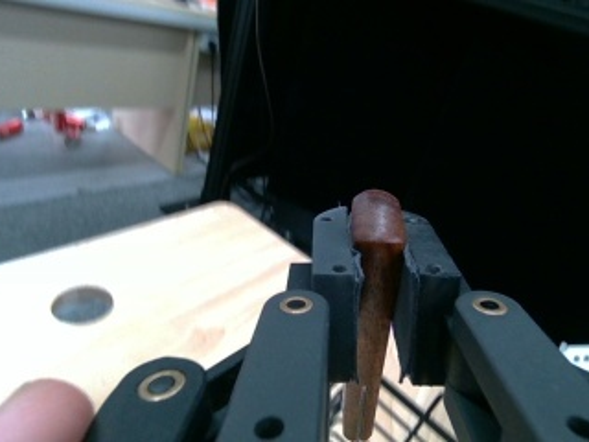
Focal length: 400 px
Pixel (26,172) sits 173.8 cm from the camera.
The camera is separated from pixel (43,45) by 136.6 cm.
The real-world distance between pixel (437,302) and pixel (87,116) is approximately 251.4 cm.
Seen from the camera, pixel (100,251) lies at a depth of 45.0 cm.
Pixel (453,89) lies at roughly 104.6 cm from the camera.
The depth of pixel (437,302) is 7.7 cm.
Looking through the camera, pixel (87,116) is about 224.9 cm away.
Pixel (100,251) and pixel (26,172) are 157.8 cm apart.
